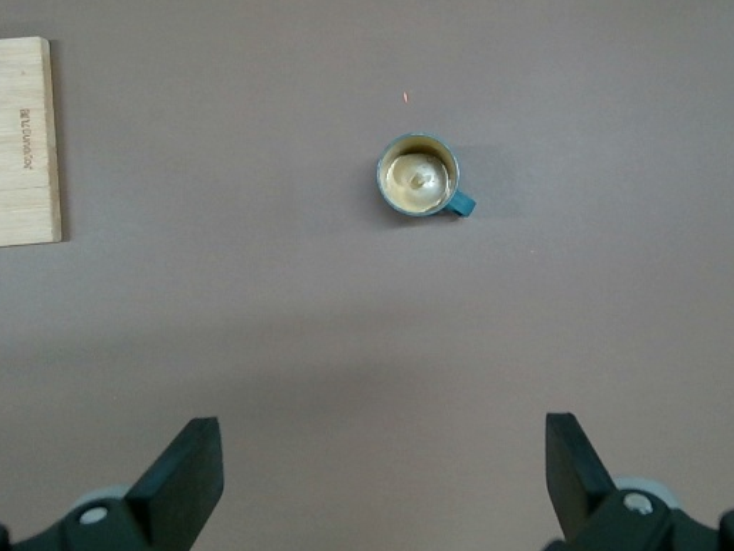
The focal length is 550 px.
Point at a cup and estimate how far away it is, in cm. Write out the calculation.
Location: (418, 172)
Edges: (377, 174), (458, 174)
Size in pixels = 458 − 377 = 81 px
Actual size ≈ 9.0 cm
Depth = focal length × actual size / size in pixels = 550 × 9.0 / 81 = 61.1 cm
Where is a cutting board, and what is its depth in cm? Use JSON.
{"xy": [10, 190], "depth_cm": 62.9}
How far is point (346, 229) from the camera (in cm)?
63.6
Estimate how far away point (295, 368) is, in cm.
63.2
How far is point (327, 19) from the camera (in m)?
0.643
